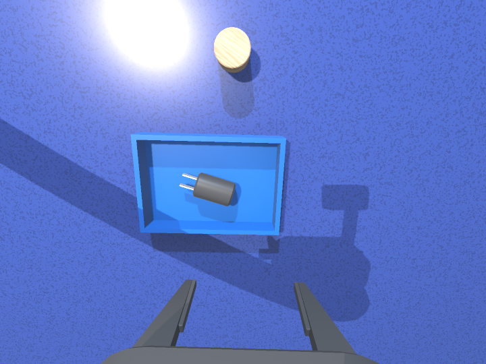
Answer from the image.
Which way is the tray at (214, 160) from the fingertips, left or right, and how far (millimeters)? 37mm to the left
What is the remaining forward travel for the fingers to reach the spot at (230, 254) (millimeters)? approx. 167mm
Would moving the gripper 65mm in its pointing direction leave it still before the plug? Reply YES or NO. YES
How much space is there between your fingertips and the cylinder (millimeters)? approx. 199mm
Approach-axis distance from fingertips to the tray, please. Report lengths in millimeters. approx. 166mm
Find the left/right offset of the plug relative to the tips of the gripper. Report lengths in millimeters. 37mm to the left
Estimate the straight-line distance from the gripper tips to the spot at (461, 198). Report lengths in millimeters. approx. 318mm
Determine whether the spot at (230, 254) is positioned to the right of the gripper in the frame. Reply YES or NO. NO
